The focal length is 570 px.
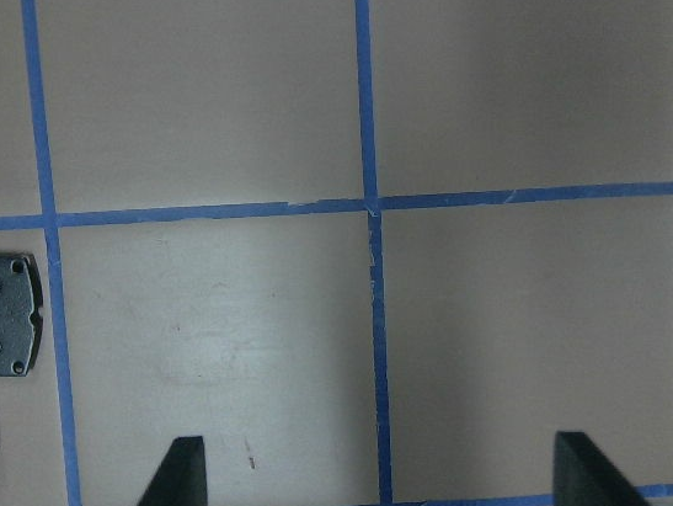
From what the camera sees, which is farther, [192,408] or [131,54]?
[192,408]

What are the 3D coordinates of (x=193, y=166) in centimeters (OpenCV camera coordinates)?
(-10.6, -6.4, 42.1)

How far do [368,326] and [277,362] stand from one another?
75mm

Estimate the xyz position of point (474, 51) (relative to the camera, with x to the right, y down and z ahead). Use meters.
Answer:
(0.101, -0.149, 0.418)

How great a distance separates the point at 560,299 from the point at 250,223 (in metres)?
0.243

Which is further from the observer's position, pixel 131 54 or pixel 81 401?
pixel 81 401

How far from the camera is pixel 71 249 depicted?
425mm

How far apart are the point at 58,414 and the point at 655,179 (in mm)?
488

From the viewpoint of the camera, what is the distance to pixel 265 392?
0.441m

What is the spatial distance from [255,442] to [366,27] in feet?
1.063

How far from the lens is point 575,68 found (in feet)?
1.381

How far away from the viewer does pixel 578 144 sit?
1.402 ft

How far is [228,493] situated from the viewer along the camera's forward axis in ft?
1.471

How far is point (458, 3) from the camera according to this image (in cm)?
41.4

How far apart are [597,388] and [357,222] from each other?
228mm

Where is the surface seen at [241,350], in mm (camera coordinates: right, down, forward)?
(-72, 74, 437)

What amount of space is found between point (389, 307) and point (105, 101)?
260 mm

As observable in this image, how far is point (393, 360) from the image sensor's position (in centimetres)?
44.1

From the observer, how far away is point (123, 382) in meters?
0.437

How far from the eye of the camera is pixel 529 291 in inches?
17.26
